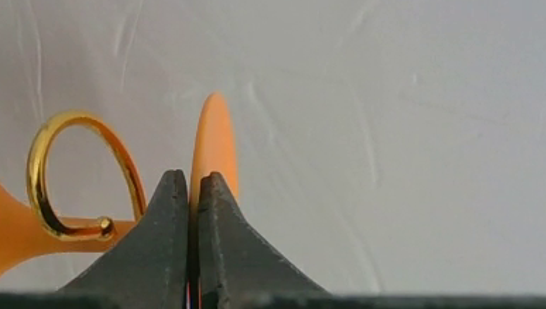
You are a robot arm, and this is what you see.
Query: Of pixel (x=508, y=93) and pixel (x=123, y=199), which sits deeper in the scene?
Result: pixel (x=123, y=199)
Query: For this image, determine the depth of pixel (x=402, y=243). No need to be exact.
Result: 244mm
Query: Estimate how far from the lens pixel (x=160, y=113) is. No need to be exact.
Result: 259mm
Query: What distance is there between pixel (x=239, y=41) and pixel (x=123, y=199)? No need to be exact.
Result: 93mm
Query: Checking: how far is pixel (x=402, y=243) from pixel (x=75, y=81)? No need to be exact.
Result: 155mm
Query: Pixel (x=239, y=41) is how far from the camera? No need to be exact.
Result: 241mm
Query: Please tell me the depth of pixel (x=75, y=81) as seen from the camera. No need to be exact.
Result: 267mm
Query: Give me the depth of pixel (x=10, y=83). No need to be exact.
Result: 277mm
